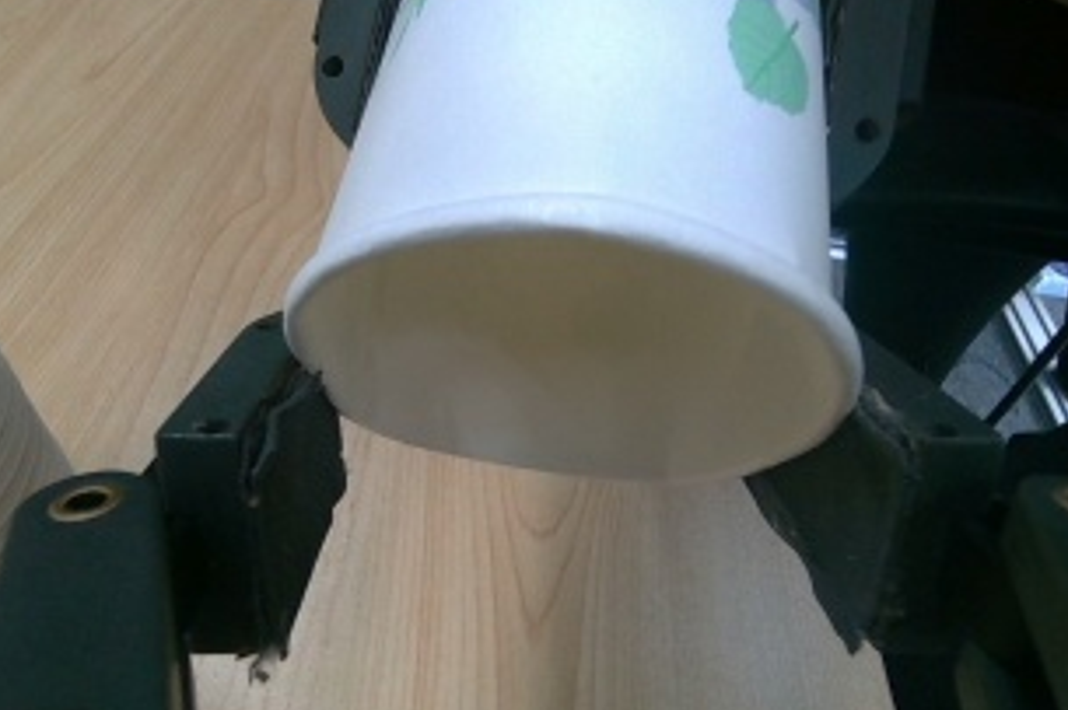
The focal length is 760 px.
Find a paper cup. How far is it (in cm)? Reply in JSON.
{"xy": [653, 110], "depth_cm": 6.9}
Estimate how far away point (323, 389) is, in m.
0.09
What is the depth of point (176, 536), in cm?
7.8
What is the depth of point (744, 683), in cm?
20.9
